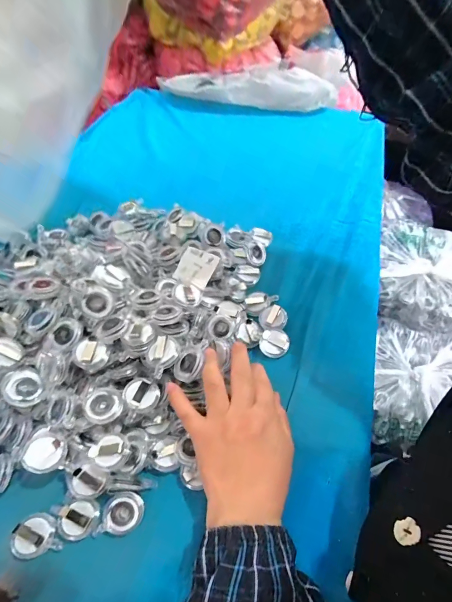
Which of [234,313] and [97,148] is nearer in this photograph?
[234,313]

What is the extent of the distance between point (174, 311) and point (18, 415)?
17.0 cm

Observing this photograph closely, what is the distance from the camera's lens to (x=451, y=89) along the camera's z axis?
0.621 ft

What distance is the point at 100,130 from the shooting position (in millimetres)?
660

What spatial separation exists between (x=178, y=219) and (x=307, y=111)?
0.357 m

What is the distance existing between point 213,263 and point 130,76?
68.5cm

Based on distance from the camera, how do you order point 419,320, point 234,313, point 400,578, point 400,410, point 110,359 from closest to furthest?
point 400,578 < point 110,359 < point 234,313 < point 400,410 < point 419,320

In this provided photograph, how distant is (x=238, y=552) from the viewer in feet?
0.629

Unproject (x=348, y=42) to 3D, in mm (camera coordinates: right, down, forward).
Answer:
(83, -168, 228)

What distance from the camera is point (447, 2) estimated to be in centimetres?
18.6

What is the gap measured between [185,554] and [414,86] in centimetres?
37.7

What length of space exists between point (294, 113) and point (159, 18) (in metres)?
0.337

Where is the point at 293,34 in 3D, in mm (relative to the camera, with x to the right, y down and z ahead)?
(180, -655, 885)

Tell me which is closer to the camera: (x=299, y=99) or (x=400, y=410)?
(x=400, y=410)

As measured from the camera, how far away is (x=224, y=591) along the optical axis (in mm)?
175

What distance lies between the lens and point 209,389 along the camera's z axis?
26.8 centimetres

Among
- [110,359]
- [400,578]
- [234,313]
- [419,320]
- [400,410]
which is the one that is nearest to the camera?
[400,578]

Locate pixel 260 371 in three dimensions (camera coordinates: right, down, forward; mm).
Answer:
(34, 70, 301)

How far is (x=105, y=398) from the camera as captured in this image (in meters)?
0.298

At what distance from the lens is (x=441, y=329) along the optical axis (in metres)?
0.615

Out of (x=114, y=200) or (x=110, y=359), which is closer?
(x=110, y=359)

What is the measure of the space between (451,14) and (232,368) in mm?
269

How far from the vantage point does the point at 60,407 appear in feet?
0.985
